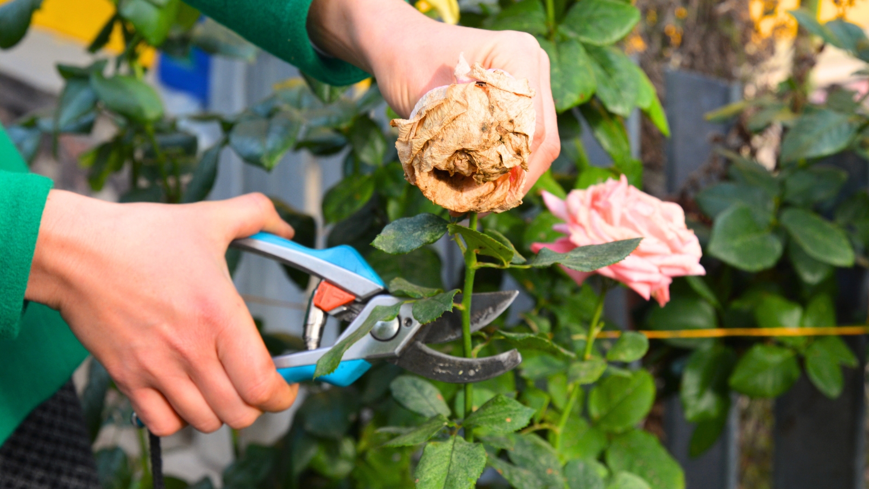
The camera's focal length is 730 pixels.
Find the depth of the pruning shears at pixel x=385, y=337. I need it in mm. 371 millimeters
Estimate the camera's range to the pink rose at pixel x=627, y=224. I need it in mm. 373 millimeters
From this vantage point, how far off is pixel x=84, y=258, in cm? 33 centimeters
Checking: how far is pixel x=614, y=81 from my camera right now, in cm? 44 centimeters
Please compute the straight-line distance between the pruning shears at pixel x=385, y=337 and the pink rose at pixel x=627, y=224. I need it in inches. 5 inches
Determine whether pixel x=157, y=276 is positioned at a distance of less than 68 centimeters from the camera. yes
